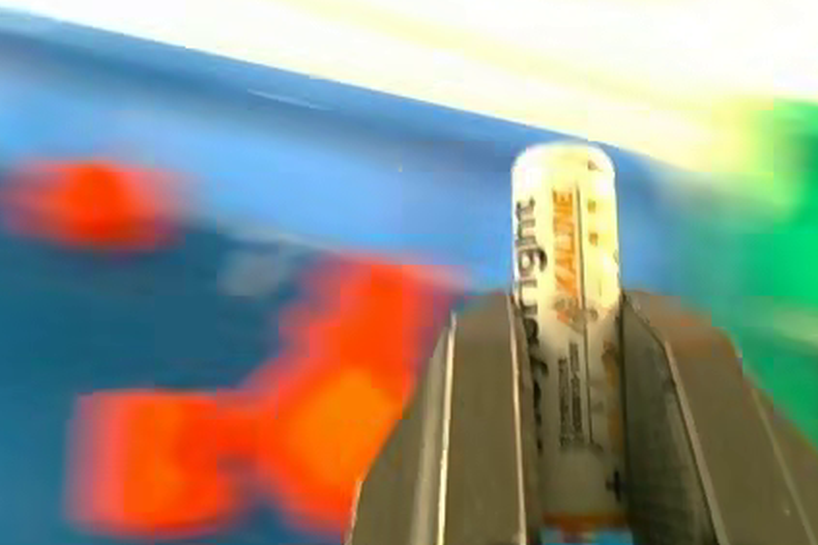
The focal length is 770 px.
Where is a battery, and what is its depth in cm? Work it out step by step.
Position in the image: (565, 217)
Endpoints: (563, 143), (576, 539)
Span in the image = √((576 - 563)² + (539 - 143)²) = 396 px
Real span ≈ 4.8 cm
Depth = focal length · real span / span in the image = 770 · 4.8 / 396 = 9.3 cm
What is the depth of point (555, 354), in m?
0.086
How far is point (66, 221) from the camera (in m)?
0.218
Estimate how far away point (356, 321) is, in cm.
20.0
